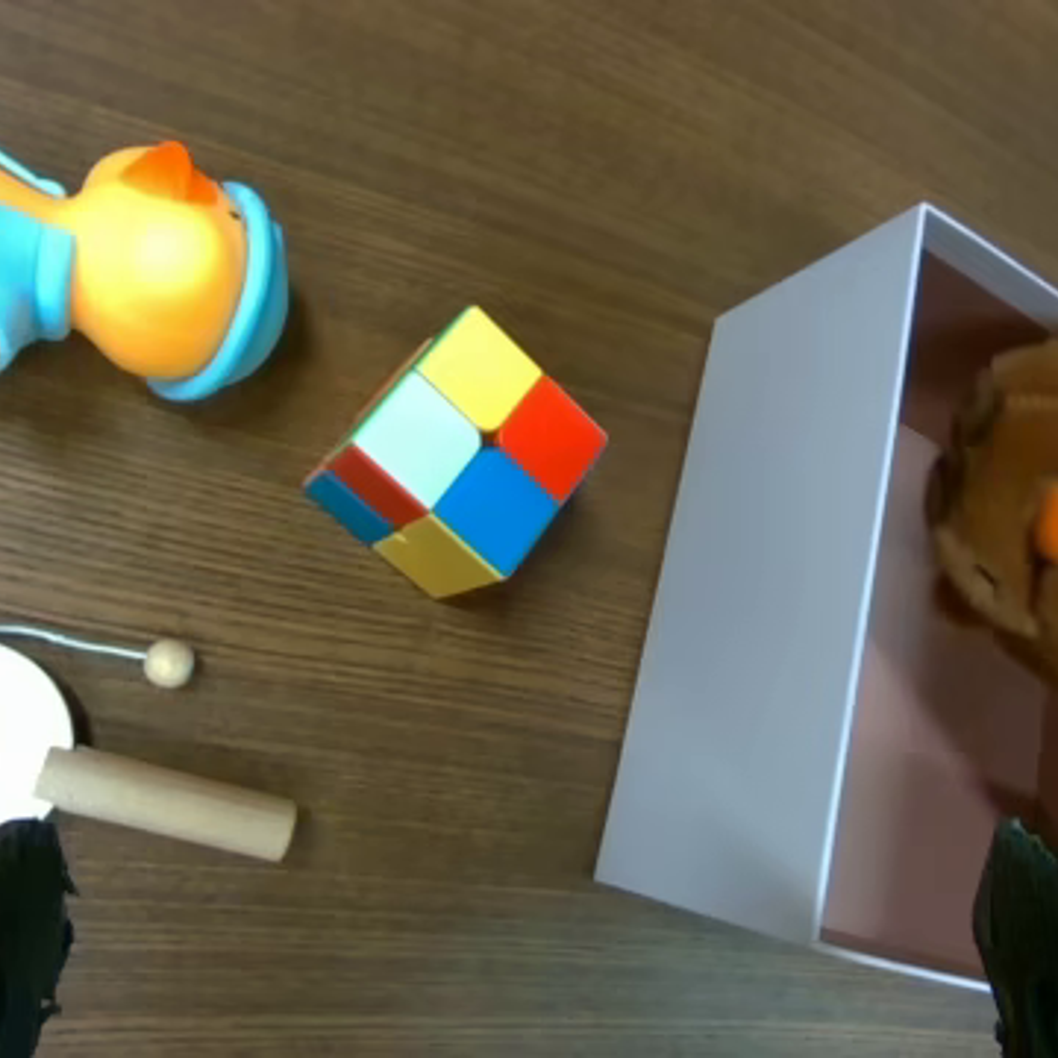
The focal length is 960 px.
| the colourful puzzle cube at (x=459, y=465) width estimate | 66 millimeters. |
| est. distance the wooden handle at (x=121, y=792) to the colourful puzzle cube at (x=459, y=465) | 108 millimeters. |
